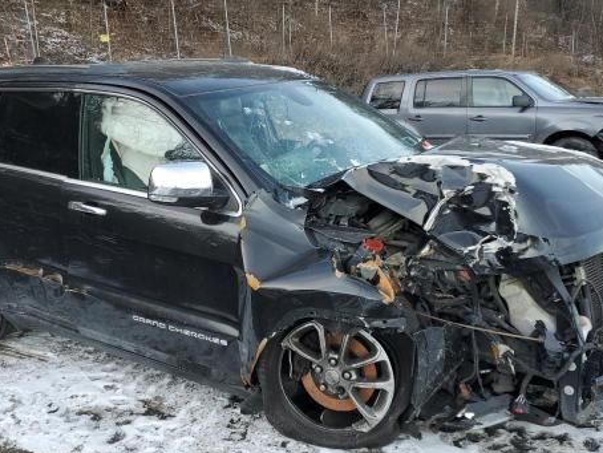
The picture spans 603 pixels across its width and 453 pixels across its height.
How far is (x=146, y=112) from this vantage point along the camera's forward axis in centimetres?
360

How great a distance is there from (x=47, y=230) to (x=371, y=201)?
1960mm

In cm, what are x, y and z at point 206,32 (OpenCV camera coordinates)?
(-367, -748, 2620)

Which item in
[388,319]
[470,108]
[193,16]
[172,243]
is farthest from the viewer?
[193,16]

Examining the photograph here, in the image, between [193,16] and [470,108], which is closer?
[470,108]

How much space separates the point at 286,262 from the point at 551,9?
3894cm

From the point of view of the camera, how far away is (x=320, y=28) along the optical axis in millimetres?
26933

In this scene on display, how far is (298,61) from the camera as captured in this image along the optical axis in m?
23.6

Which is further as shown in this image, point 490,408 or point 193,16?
point 193,16

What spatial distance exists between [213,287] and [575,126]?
27.5ft

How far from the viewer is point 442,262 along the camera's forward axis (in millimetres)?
2879

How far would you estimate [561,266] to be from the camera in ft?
9.29

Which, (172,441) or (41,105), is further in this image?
(41,105)

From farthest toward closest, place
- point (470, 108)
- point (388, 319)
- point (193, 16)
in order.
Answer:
point (193, 16)
point (470, 108)
point (388, 319)

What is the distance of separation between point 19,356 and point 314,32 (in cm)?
2335

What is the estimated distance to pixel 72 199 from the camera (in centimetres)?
377

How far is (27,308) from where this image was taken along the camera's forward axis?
4.21 m

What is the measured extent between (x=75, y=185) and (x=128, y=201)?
435 mm

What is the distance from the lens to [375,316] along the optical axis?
2909 millimetres

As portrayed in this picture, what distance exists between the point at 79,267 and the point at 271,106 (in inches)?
56.5

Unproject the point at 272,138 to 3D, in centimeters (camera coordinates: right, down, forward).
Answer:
(-15, -47, 364)

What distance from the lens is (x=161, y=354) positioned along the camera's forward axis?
360cm

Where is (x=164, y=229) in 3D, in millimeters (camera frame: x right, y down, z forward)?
(-701, 14, 3428)
